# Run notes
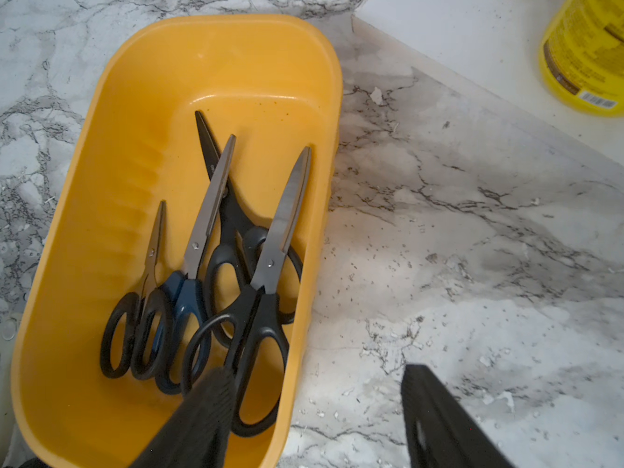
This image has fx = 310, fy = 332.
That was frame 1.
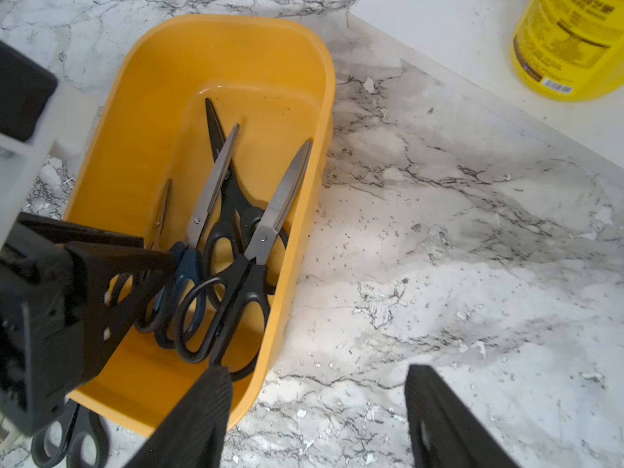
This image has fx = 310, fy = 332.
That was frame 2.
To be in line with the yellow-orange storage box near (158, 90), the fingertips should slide 12 cm to the left.
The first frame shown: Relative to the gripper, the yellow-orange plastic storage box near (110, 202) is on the left.
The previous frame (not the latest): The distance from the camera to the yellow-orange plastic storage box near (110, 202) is 21 cm.
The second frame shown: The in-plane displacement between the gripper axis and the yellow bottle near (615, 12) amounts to 13 cm to the right and 10 cm up.
